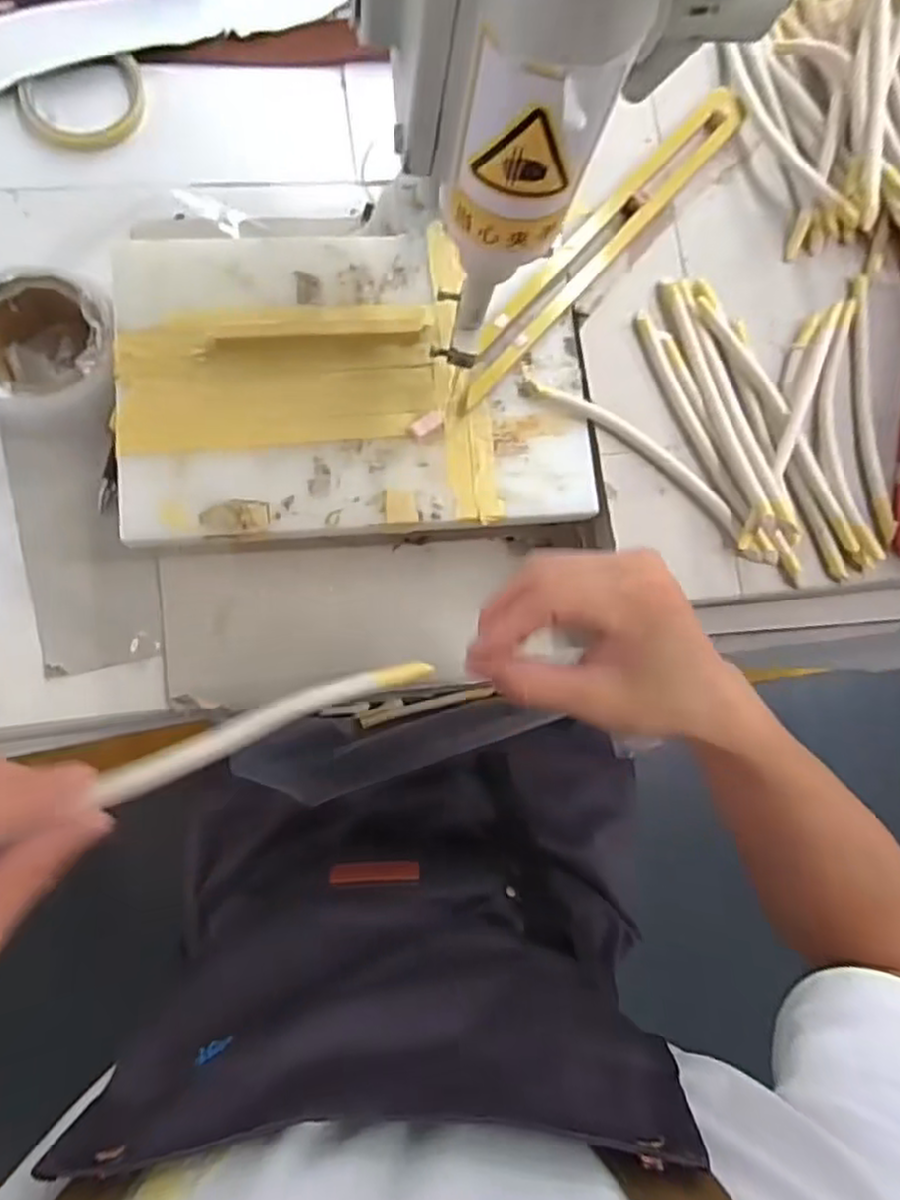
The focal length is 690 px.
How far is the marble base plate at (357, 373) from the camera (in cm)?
44.6
